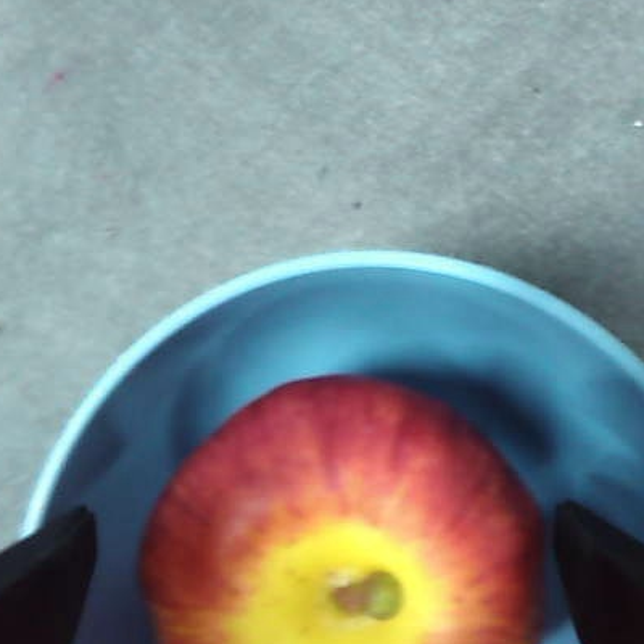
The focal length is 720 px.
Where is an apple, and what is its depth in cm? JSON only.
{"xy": [342, 549], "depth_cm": 11.0}
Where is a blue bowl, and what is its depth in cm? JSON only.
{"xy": [593, 432], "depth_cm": 13.7}
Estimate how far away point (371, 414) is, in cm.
11.4
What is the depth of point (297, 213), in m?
0.184
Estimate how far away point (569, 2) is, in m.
0.181
